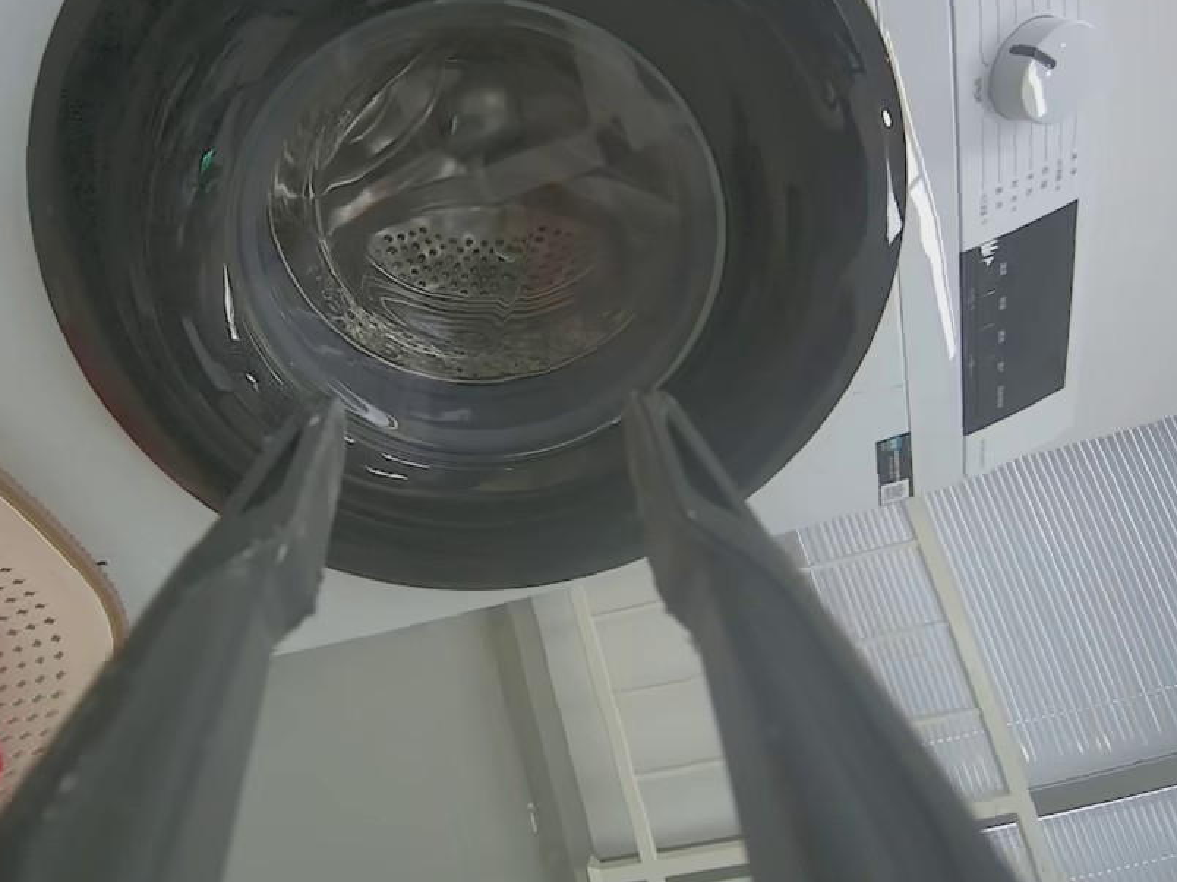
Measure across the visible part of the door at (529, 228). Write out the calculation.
Real span ≈ 48.3 cm
Edge pixels: (32, 228), (887, 228)
Span in the image = 887 − 32 = 855 px
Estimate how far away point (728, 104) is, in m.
0.389
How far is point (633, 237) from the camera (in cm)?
47.4
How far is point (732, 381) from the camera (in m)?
0.467
